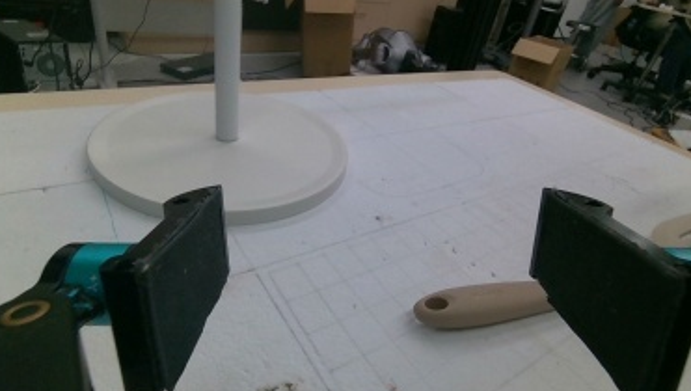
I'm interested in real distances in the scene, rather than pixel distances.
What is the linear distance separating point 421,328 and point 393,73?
100.68 inches

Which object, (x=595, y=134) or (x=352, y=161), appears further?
(x=595, y=134)

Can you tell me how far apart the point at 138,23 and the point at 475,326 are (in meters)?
2.04

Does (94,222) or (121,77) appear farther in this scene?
(121,77)

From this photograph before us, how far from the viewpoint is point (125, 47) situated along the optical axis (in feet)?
7.80

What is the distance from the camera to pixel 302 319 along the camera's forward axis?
220mm

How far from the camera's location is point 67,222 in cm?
24.9

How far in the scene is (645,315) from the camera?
6.6 cm

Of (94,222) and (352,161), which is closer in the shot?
(94,222)

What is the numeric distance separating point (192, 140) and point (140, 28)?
182.3 centimetres

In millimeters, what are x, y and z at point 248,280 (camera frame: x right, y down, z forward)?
(-57, 50, 237)

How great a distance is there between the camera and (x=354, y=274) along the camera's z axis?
10.04 inches

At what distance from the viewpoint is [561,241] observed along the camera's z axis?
3.49 inches

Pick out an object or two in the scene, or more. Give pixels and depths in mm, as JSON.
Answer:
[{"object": "spatula handle", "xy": [481, 302], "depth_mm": 231}]

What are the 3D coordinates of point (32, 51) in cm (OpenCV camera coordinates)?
(-106.4, -49.1, 134.4)

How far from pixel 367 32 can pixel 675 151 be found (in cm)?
275.3

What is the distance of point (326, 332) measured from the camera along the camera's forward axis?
21.6 cm

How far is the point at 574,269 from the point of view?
3.32 inches
